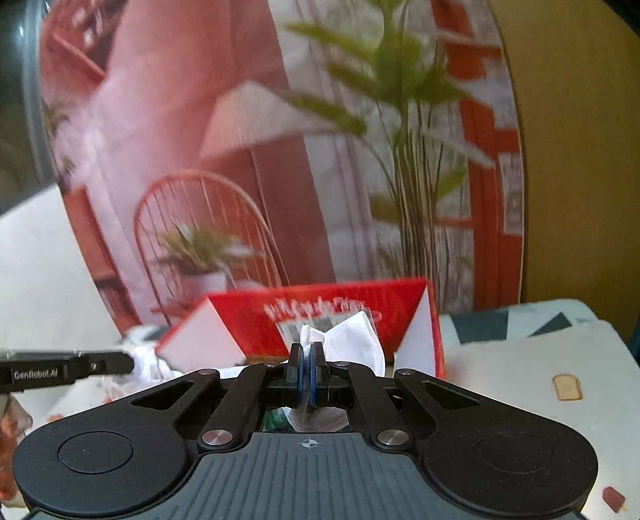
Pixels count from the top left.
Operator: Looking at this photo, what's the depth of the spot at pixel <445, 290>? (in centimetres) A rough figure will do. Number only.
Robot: 54
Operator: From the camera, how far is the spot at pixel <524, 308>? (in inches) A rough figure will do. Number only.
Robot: 16
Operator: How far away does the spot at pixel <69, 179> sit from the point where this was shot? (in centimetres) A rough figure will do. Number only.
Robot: 68
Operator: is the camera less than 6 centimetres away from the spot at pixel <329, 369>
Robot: no
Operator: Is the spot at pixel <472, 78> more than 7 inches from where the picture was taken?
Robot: yes
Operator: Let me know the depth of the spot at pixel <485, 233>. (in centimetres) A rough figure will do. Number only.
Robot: 47
